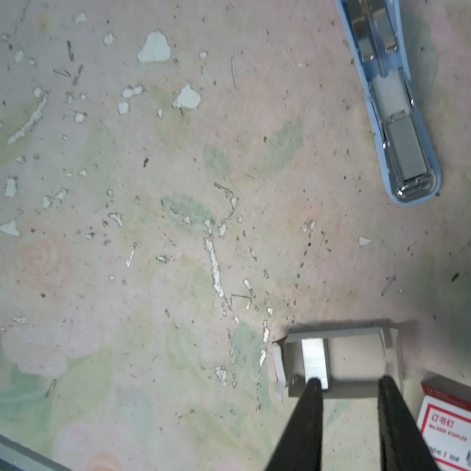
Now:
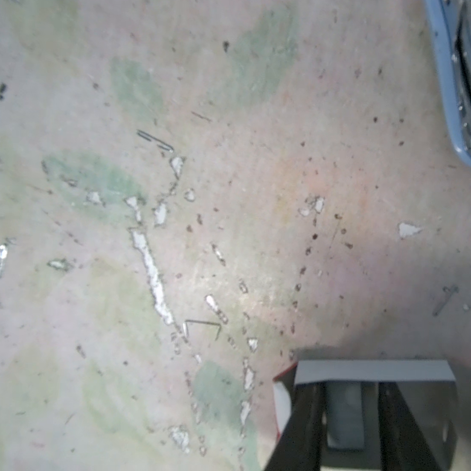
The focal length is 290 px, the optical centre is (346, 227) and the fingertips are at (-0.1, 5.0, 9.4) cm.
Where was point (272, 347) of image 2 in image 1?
[281, 314]
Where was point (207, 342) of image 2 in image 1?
[242, 309]
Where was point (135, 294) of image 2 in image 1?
[203, 277]
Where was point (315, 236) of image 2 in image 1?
[309, 244]
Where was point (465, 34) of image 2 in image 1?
[387, 135]
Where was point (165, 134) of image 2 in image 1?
[229, 185]
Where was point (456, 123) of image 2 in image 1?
[387, 179]
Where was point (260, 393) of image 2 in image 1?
[272, 345]
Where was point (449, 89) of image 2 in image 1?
[383, 161]
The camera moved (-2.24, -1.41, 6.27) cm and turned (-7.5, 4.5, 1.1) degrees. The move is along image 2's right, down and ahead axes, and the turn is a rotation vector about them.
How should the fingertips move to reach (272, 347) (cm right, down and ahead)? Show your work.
Same point in image 1: (281, 314)
Lens distortion: small
With the camera's turn undone = (281, 314) rotated by (7.5, -4.5, -1.1) degrees = (260, 277)
Disparity in y = 277 - 347 = -70 px
Pixels from centre = 277 - 227 = 50 px
Depth = (focal length * move down - pixels from centre * move ahead) / disparity = (290 * (-1.41) - 50 * 6.27) / (-70) = (-408.9 - 313.5) / (-70) = -722.4 / (-70) = 10.3 cm
Right of the camera ~ -2.6 cm
Down from the camera ~ 4.0 cm
From the fingertips = (right, down, depth) - fingertips = (-2.6, 4.0, 10.3) - (-0.1, 5.0, 9.4) = (-2.5, -1.0, 0.9) cm
If I closed now, would that point be between the fingertips? maybe
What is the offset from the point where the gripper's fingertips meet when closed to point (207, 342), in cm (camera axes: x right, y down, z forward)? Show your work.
Same point in image 1: (242, 309)
Lens distortion: small
With the camera's turn undone = (242, 309) rotated by (7.5, -4.5, -1.1) degrees = (220, 273)
Disparity in y = 273 - 342 = -69 px
Pixels from centre = 273 - 227 = 46 px
Depth = (focal length * move down - pixels from centre * move ahead) / disparity = (290 * (-1.41) - 46 * 6.27) / (-69) = (-408.9 - 288.42) / (-69) = -697.32 / (-69) = 10.1 cm
Right of the camera ~ -4.9 cm
Down from the camera ~ 3.8 cm
From the fingertips = (right, down, depth) - fingertips = (-4.9, 3.8, 10.1) - (-0.1, 5.0, 9.4) = (-4.8, -1.2, 0.7) cm
If I closed now, would that point be between the fingertips? maybe
